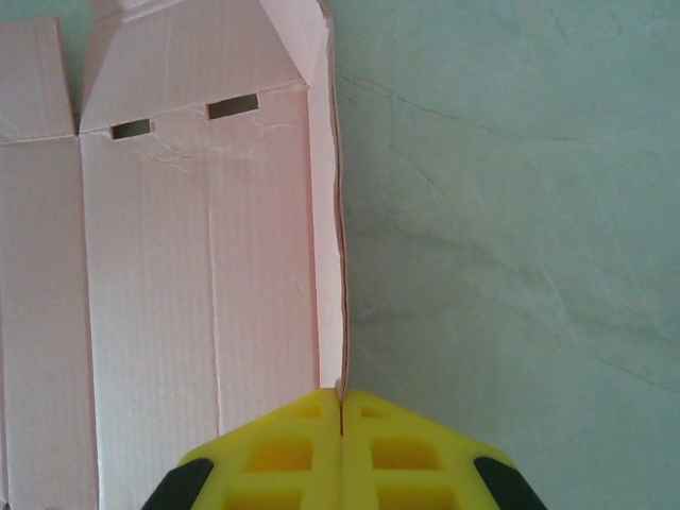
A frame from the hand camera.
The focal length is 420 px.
Q: At what distance from the camera does the spot at 60,38 appear? A rough figure will do.
A: 0.15m.
Q: How much distance separates the camera from the spot at 283,126? A rough figure will do.
A: 0.14m.
Q: Give me the range from the camera to the salmon-pink die-cut card paper box near 202,266. A rough figure will do.
A: 0.14m.
Q: How far from the camera would you say the spot at 30,73 is? A rough figure will do.
A: 0.16m.
Q: Need depth of the spot at 512,317 from the camera. A rough figure will do.
A: 0.13m.
